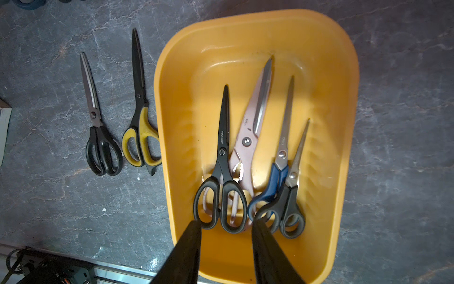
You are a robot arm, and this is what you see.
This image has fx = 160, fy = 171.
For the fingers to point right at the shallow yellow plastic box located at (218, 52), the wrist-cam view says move up.
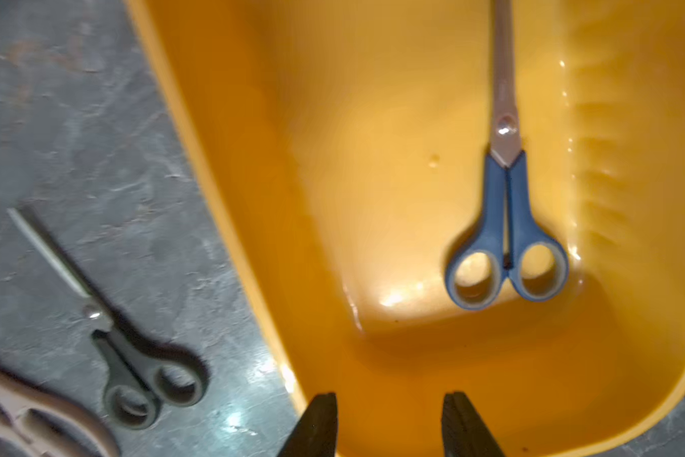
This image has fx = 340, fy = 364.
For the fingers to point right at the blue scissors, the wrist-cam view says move up.
